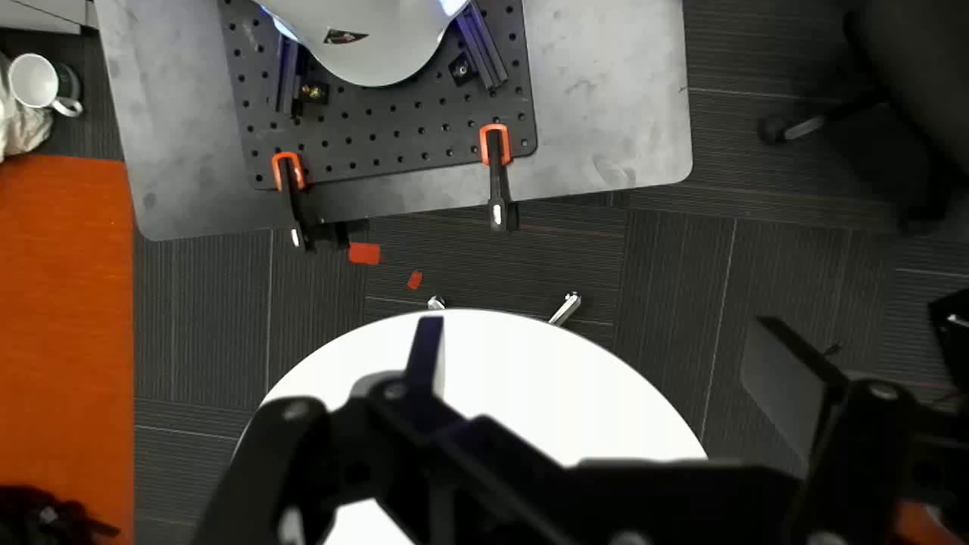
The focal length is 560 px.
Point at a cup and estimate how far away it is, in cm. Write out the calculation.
Location: (45, 84)
Edge pixels: (41, 107), (52, 63)
Apparent size = sqrt((52 - 41)^2 + (107 - 63)^2) = 45 px
Physical size: about 11.2 cm
Depth = focal length * physical size / apparent size = 560 * 11.2 / 45 = 139.4 cm
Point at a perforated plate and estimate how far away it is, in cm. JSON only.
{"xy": [402, 127], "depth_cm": 60.1}
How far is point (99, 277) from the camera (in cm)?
142.5
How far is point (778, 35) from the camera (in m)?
1.262
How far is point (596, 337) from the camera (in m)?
1.367
